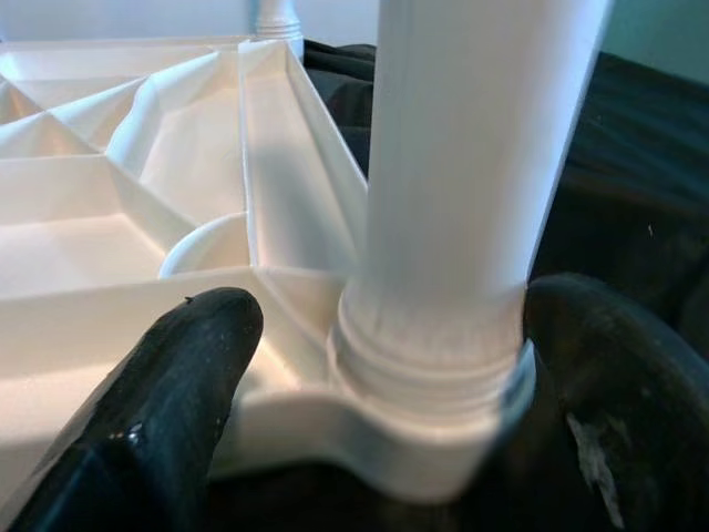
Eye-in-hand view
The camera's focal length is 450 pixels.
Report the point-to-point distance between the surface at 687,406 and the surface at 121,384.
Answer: About 7.7 centimetres apart.
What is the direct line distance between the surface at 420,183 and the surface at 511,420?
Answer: 6.3 centimetres or so.
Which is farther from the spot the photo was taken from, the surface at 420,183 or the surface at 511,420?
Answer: Probably the surface at 511,420.
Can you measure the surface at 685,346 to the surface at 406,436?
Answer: That's roughly 6.2 centimetres.
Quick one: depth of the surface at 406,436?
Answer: Close to 10.5 centimetres.
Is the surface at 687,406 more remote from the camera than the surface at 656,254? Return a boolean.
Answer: False
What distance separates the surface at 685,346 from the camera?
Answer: That's 6.5 centimetres.
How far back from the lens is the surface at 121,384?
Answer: That's 6.3 centimetres.
